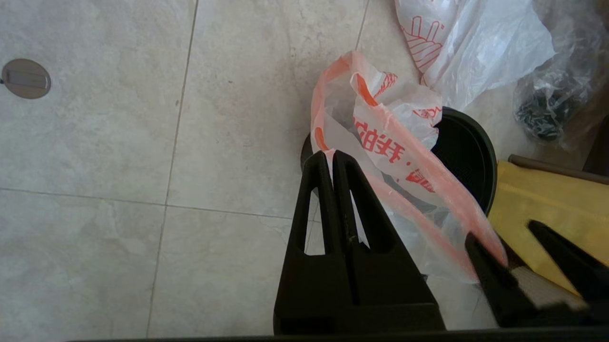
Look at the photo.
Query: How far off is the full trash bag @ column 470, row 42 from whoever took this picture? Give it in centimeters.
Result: approximately 59.9 cm
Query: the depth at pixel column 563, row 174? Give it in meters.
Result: approximately 0.694 m
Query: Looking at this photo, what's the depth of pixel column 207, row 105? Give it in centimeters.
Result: approximately 56.9 cm
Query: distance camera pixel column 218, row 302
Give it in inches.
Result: approximately 26.7 in
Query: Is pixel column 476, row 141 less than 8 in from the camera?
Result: no
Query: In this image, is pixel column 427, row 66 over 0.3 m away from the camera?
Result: yes
